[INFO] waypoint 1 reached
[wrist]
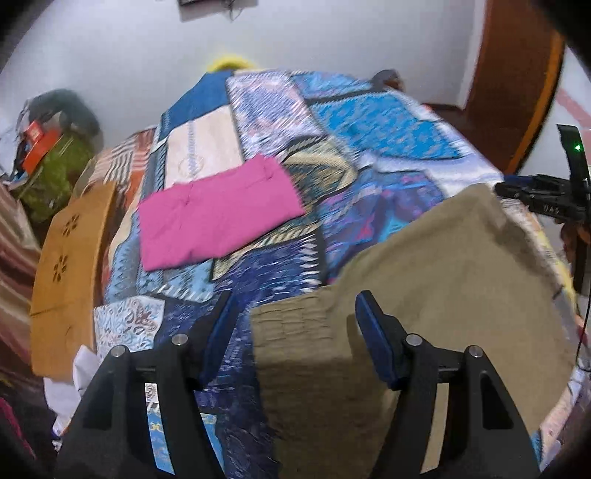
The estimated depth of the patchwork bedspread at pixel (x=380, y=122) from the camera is 39.1 cm.
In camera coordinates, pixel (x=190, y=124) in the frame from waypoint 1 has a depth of 43.6 cm.
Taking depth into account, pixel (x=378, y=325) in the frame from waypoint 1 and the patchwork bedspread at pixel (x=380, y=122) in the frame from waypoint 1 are 43.1 cm apart.
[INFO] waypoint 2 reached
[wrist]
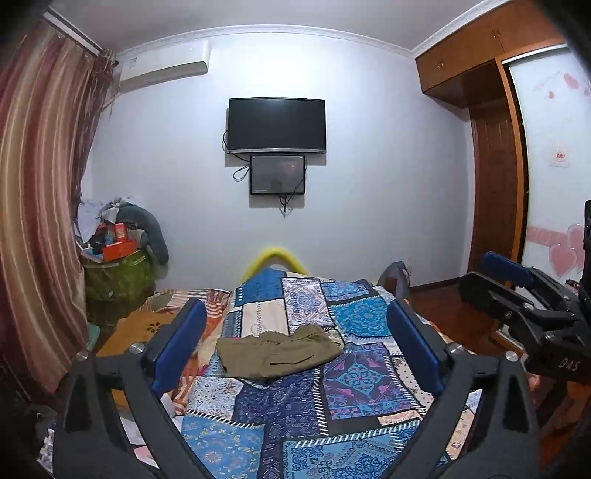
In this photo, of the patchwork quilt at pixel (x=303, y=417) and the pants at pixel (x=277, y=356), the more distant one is the pants.
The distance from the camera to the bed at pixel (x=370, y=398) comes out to 37.1 cm.
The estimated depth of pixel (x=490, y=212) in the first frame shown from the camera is 23.8 cm.
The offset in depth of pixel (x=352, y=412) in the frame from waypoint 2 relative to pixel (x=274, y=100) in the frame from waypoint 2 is -113.0 cm.
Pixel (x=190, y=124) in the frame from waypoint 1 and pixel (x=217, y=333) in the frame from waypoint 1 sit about 51.1 cm from each other.
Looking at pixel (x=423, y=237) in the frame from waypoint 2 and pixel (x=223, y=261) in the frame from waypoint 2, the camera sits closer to pixel (x=223, y=261) in the frame from waypoint 2.
